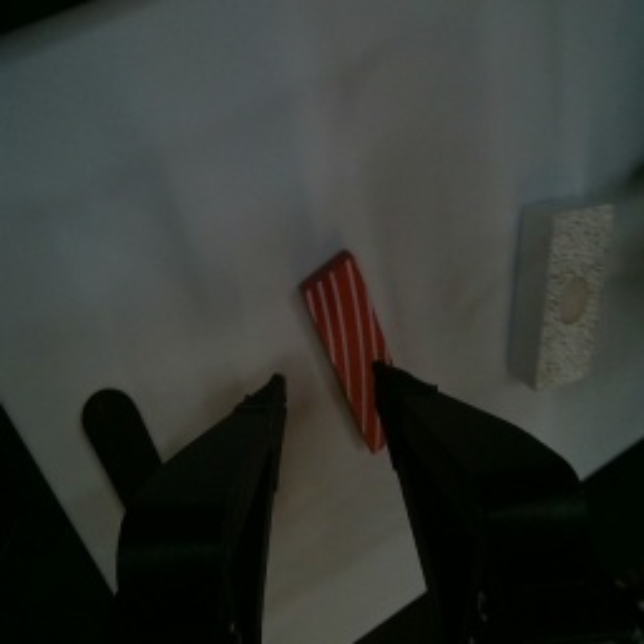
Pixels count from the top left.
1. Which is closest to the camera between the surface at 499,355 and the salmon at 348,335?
The salmon at 348,335
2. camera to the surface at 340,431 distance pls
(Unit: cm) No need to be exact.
20 centimeters
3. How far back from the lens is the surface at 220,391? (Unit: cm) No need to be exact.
18 centimeters
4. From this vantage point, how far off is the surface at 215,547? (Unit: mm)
69 millimeters
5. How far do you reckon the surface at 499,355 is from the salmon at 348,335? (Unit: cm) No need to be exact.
9 centimeters
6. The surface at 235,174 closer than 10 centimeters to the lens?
No
